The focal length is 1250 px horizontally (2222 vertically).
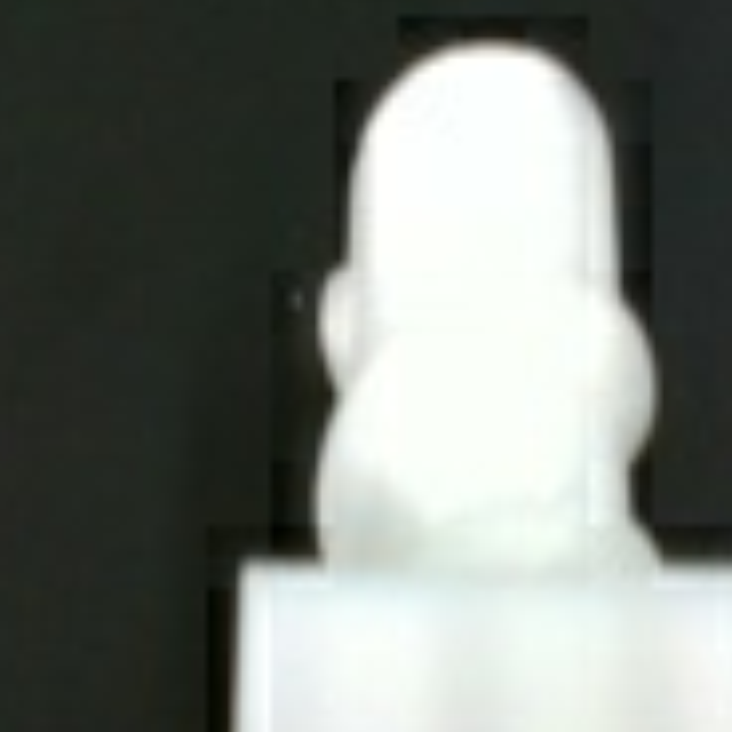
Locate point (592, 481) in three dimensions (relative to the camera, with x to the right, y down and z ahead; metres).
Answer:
(0.013, 0.004, 0.074)

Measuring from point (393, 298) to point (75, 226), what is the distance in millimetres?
48

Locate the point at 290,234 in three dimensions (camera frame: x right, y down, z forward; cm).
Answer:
(-0.7, -0.7, 11.7)

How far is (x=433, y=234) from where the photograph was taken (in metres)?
0.079

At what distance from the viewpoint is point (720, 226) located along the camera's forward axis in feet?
0.380

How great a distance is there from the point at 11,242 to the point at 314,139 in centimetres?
2.8

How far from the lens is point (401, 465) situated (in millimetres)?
74

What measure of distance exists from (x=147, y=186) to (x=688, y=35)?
0.053m

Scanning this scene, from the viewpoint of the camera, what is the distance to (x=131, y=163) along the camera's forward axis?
11.9cm

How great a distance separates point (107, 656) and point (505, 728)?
0.051m

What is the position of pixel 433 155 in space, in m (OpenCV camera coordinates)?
(0.004, -0.008, 0.081)

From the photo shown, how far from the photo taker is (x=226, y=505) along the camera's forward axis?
0.356ft

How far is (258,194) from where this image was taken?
0.118 m

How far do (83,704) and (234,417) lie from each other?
0.019 meters

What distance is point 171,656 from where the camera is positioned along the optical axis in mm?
104

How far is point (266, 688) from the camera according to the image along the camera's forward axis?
6.3 centimetres

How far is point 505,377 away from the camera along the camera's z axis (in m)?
0.075
